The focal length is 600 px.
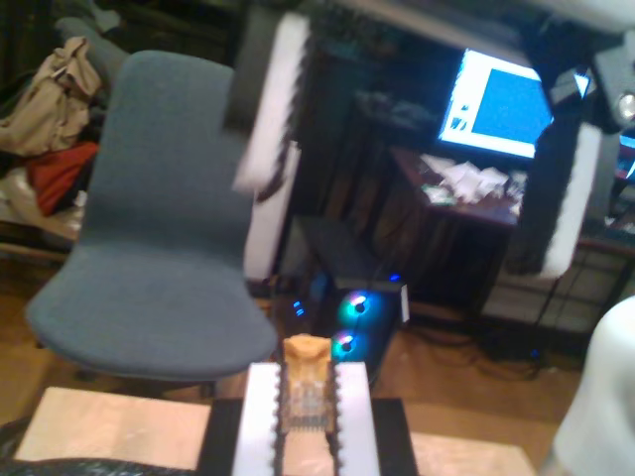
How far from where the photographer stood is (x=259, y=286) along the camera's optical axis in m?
2.352

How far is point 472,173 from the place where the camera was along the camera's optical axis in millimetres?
2063

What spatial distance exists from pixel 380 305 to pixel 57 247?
1082mm

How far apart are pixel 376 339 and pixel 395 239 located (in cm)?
44.4

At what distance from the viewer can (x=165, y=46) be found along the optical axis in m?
2.400

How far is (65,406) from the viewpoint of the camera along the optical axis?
675mm

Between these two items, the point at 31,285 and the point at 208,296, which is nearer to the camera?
the point at 208,296

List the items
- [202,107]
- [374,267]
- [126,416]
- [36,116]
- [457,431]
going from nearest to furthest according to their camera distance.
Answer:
[126,416]
[202,107]
[36,116]
[374,267]
[457,431]

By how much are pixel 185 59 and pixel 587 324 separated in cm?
214.2

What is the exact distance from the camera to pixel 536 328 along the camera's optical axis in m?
2.685

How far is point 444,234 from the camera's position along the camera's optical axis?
91.91 inches

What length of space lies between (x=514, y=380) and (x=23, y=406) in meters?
1.799

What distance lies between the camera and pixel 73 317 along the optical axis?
1.244 m

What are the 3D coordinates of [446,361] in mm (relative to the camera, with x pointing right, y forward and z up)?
(520, 2458, -482)

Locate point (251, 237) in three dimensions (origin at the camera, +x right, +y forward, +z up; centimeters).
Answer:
(-25.2, 227.1, 1.9)

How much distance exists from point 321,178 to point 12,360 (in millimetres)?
1350

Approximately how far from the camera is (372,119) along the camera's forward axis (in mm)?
2489

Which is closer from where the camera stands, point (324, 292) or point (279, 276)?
point (324, 292)

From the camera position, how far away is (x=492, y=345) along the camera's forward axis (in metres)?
2.679

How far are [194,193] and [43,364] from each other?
75.6 centimetres

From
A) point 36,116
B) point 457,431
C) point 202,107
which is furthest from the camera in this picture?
point 457,431

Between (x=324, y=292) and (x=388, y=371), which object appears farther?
(x=388, y=371)

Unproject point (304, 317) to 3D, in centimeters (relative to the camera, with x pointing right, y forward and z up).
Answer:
(-4.5, 186.7, -23.3)
